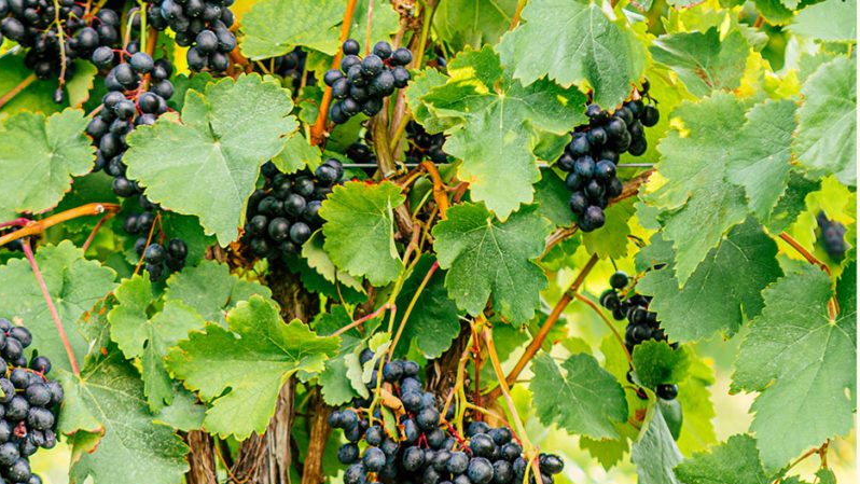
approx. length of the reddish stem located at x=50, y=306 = 0.081m
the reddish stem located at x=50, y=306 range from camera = 0.751m
